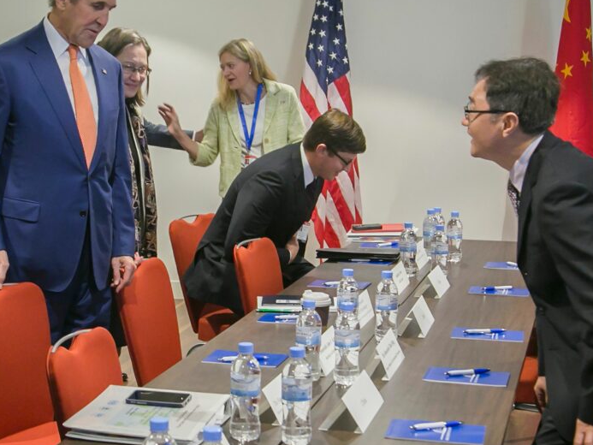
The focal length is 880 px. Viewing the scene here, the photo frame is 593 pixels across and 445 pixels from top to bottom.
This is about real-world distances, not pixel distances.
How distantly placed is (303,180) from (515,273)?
1.03m

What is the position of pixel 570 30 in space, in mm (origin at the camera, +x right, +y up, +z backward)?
(1763, 1237, -5633)

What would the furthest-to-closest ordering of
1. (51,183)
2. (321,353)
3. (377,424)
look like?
(51,183) > (321,353) > (377,424)

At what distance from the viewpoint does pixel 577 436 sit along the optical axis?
2007 millimetres

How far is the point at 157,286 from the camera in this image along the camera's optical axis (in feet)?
10.2

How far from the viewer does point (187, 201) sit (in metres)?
6.42

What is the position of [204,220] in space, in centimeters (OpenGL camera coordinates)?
(-46, 1, -447)

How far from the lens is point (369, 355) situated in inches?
103

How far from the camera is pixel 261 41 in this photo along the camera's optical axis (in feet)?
20.7

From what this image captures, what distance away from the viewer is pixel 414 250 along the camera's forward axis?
12.9 feet

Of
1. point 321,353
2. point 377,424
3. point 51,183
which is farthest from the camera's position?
point 51,183

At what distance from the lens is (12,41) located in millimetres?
2999

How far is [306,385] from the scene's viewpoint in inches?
77.5

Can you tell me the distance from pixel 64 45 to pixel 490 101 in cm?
157

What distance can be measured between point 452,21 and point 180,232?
113 inches

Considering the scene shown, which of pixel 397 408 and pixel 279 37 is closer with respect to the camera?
pixel 397 408

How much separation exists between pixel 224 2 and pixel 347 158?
275cm

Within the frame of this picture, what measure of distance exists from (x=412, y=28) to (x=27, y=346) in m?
4.25

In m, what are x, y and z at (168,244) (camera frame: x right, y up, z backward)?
(-0.94, -0.16, -6.54)

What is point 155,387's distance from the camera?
2.35 m

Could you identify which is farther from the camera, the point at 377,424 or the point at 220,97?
the point at 220,97

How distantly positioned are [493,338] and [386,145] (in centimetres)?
367

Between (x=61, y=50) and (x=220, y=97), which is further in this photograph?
(x=220, y=97)
